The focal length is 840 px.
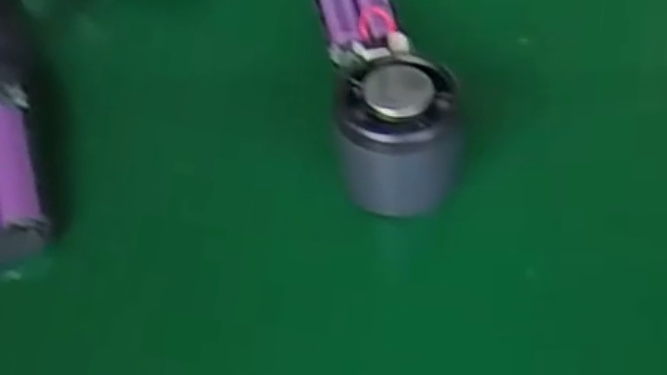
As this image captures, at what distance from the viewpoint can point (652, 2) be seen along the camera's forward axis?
0.666m

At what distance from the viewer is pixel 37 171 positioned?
39.5 centimetres

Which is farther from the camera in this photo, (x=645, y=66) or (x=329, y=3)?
(x=645, y=66)

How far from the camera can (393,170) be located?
0.370 metres

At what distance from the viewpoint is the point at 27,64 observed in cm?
44.6

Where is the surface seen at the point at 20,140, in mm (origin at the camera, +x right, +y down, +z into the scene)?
(-147, -22, 401)

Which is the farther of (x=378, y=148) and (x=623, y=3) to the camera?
(x=623, y=3)

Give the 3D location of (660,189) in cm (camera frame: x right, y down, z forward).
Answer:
(27.8, 0.2, 70.6)

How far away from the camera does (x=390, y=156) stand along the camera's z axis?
0.366 meters

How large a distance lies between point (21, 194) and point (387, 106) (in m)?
0.170

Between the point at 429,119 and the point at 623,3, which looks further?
the point at 623,3

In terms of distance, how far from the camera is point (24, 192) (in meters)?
0.385

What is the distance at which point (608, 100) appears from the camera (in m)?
0.703

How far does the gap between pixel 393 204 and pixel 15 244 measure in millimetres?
170

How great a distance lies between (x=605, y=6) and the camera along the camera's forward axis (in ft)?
2.260

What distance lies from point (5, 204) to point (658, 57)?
520 millimetres

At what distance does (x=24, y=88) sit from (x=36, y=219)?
77 mm

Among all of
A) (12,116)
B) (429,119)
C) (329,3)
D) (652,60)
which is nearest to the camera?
(429,119)

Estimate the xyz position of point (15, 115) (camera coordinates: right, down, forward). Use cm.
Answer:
(-15.3, -3.5, 41.0)

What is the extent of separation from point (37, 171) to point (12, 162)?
0.012 metres

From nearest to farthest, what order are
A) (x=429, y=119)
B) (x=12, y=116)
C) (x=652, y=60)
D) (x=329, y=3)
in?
(x=429, y=119)
(x=12, y=116)
(x=329, y=3)
(x=652, y=60)

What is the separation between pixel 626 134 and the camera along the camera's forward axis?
2.315ft

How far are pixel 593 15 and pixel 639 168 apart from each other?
136 millimetres
